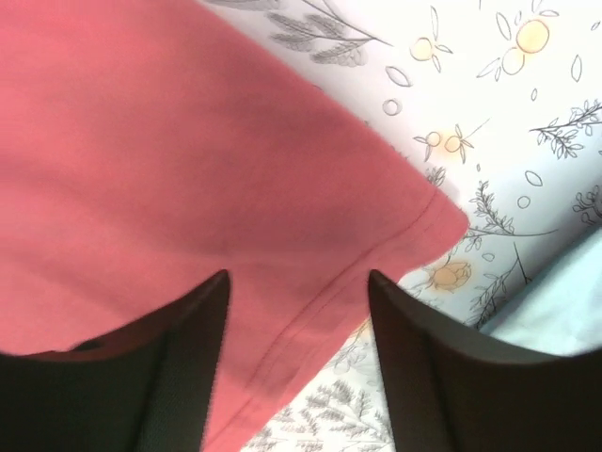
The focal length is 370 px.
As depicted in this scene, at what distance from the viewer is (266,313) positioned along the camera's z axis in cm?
18.5

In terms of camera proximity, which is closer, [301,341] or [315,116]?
[315,116]

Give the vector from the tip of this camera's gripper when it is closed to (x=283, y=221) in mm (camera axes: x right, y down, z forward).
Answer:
(-6, -23, 12)

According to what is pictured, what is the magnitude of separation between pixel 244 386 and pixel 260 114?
0.489 feet

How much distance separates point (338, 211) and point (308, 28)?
71 mm

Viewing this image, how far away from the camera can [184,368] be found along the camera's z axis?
91mm

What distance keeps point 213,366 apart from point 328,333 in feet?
0.281

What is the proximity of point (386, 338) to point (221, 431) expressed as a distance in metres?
0.162

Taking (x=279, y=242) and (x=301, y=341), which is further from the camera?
(x=301, y=341)

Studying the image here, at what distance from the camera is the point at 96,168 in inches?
5.83

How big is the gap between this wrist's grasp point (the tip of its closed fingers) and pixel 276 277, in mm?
28

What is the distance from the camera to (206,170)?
0.152 metres

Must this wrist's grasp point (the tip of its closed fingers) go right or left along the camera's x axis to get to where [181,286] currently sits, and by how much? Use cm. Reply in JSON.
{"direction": "left", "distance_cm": 5.5}

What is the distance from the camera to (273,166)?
15.2 centimetres

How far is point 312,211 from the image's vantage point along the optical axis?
15.9 centimetres

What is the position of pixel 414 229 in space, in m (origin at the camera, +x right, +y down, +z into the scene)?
(0.049, 0.000, 0.161)

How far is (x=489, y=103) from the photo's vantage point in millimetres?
147

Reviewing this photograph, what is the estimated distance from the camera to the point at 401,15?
13.0 centimetres

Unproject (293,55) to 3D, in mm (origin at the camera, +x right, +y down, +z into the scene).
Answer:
(-3, -63, 133)

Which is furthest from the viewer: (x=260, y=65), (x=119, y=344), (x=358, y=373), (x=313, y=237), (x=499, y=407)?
(x=358, y=373)

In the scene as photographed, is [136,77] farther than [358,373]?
No

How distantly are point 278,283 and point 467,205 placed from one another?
94 millimetres

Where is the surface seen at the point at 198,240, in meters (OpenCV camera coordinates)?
(-0.046, 0.005, 0.165)

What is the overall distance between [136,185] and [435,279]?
14.6cm

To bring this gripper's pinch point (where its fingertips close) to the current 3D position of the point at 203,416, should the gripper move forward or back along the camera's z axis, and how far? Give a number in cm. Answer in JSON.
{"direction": "back", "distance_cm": 4.1}

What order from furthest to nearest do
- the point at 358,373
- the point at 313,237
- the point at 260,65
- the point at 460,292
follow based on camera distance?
the point at 358,373 → the point at 460,292 → the point at 313,237 → the point at 260,65

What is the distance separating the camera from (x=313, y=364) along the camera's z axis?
203mm
